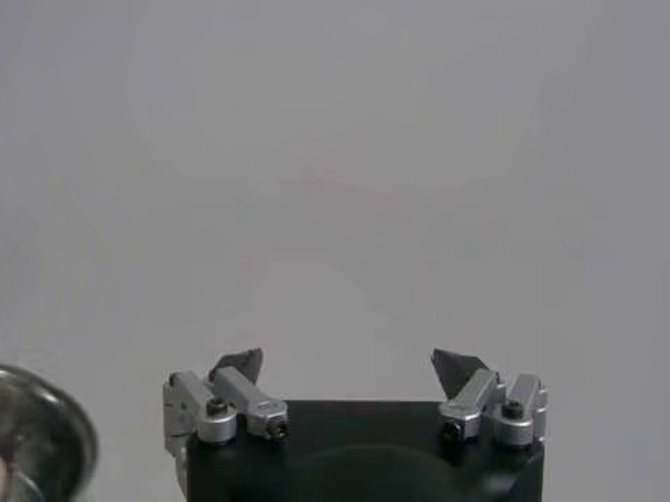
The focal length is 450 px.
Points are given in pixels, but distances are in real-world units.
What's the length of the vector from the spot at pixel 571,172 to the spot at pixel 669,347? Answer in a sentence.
The estimated distance from the spot at pixel 669,347 to the spot at pixel 571,172 is 0.164 metres.

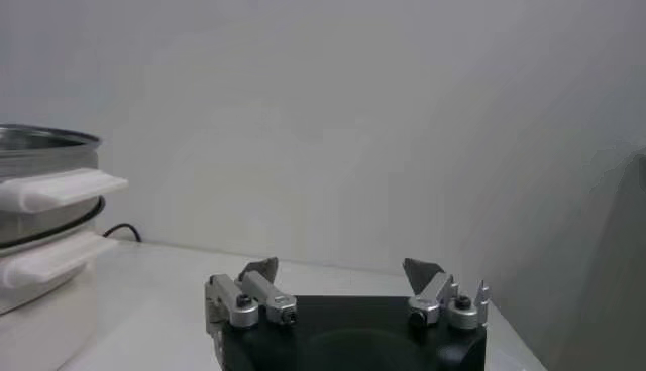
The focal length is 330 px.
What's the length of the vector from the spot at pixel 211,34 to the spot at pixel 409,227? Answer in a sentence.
The estimated distance from the spot at pixel 409,227 to the spot at pixel 211,34 is 0.475 metres.

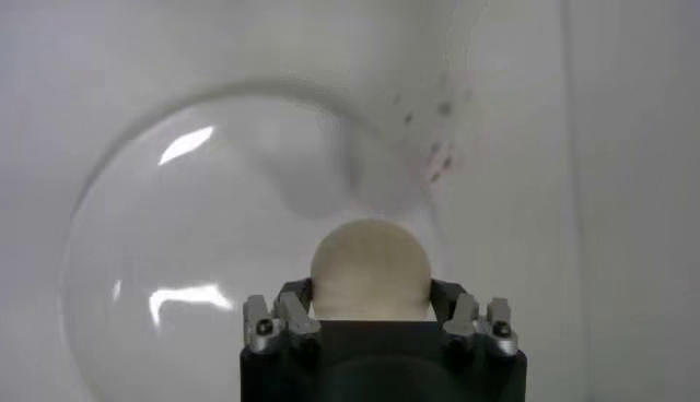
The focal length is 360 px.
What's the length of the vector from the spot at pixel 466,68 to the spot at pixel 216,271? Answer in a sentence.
The estimated distance from the spot at pixel 216,271 to the spot at pixel 466,68 is 0.307 metres.

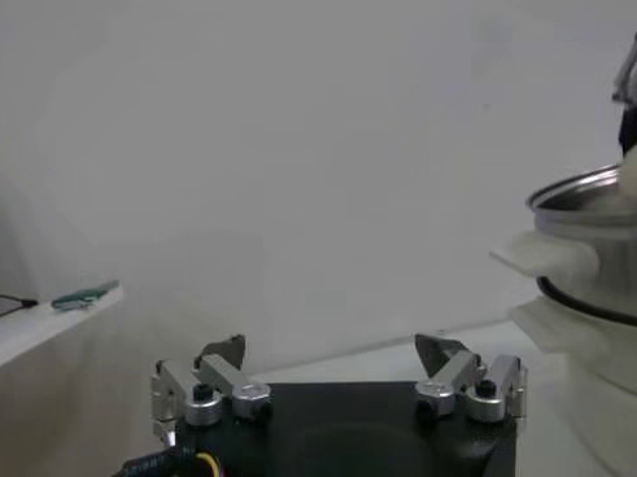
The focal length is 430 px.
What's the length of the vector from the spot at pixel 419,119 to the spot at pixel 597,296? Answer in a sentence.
The estimated distance from the spot at pixel 597,296 to the spot at pixel 419,119 is 0.414 metres.

